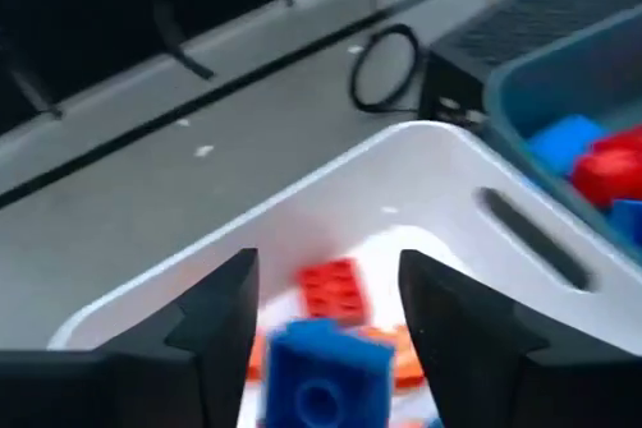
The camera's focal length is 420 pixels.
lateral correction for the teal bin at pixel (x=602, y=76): Right
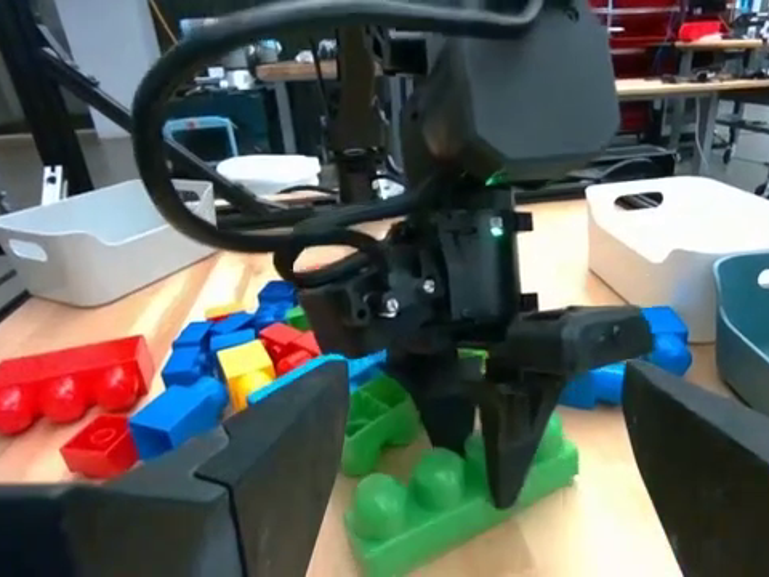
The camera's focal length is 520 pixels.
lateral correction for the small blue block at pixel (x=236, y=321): Left
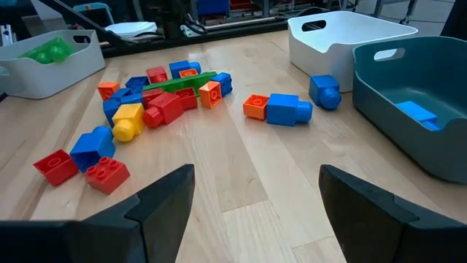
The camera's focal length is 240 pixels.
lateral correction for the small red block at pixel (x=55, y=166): Left
